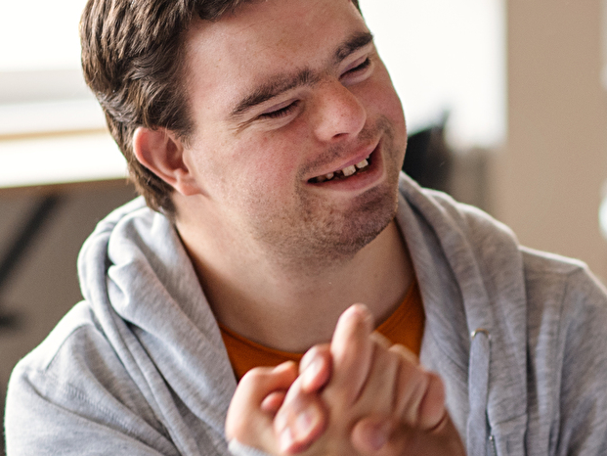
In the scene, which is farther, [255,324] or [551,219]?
[551,219]

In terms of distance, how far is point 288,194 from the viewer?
1187 millimetres

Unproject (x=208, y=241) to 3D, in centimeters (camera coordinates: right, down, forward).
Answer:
(-8, 1, 129)

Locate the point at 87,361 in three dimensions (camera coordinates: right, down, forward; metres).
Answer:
(-0.17, 0.10, 1.23)

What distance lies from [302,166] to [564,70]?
7.03 feet

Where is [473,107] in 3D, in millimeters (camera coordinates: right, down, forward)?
(353, -251, 3246)

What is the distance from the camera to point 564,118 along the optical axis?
3.26m

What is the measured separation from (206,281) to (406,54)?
2164 mm

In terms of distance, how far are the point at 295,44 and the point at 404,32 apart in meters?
2.25

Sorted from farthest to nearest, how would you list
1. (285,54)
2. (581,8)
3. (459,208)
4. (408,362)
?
(581,8) → (459,208) → (285,54) → (408,362)

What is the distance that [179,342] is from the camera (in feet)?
3.99

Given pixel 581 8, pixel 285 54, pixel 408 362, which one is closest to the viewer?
pixel 408 362

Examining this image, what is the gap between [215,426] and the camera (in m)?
1.22

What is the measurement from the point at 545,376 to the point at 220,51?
37 centimetres

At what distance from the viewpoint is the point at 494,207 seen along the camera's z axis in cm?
324

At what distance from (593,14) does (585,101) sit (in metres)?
0.18

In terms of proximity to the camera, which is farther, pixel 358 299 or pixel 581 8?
pixel 581 8

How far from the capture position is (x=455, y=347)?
1280mm

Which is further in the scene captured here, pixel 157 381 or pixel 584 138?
pixel 584 138

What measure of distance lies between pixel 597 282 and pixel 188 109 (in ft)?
1.28

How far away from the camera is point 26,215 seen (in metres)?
3.34

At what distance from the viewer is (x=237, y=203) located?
4.00ft

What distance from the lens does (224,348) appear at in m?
1.24
